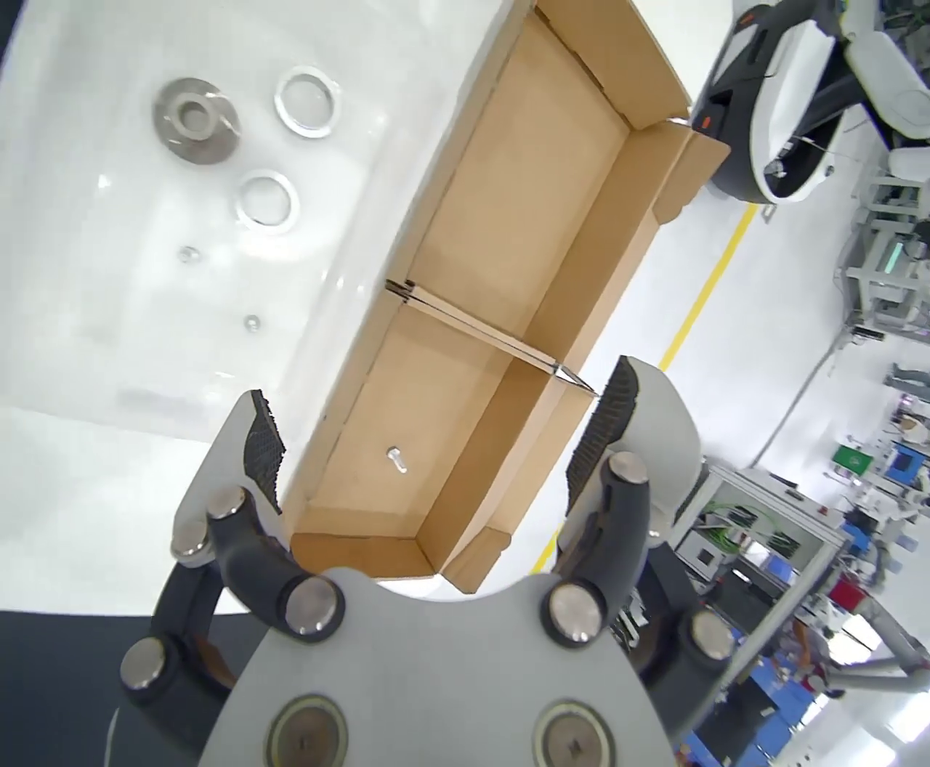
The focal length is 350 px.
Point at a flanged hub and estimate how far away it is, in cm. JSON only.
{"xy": [195, 121], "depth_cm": 23.1}
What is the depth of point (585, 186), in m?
0.410
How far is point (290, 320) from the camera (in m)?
0.324
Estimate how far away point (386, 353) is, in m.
0.378
